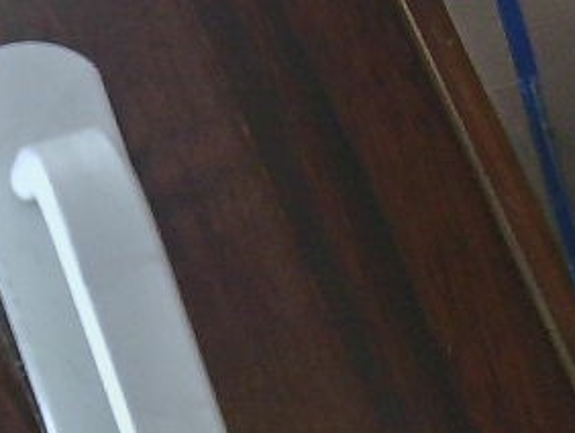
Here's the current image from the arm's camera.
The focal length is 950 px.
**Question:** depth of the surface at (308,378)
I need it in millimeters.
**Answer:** Looks like 181mm.

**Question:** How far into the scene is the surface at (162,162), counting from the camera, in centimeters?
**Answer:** 17.8cm or so.

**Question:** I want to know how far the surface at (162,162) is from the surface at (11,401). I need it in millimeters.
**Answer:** 52mm or so.

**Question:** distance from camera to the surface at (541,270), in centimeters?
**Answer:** About 31.5cm from the camera.

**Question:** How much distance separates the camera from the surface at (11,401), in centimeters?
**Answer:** Depth: 16.3cm.

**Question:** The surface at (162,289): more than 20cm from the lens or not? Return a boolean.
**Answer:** false

